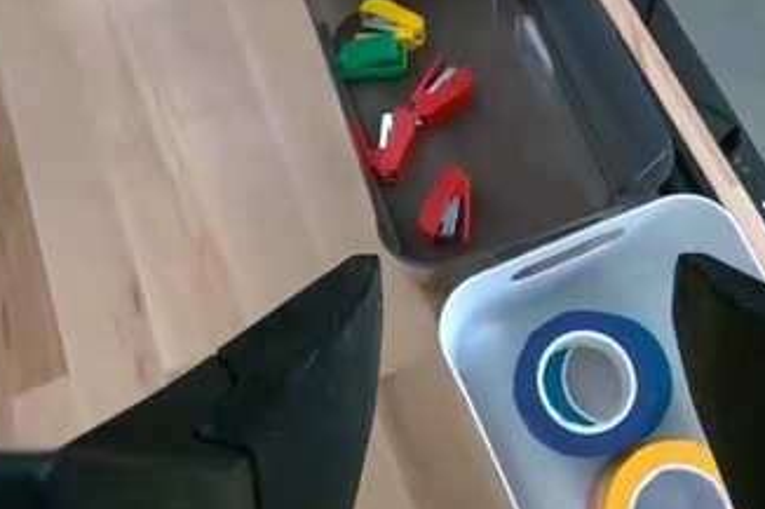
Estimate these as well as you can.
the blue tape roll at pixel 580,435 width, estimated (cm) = 7.2
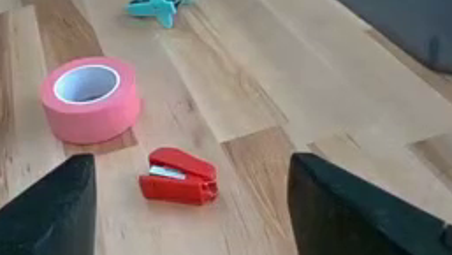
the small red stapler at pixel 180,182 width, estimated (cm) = 3.4
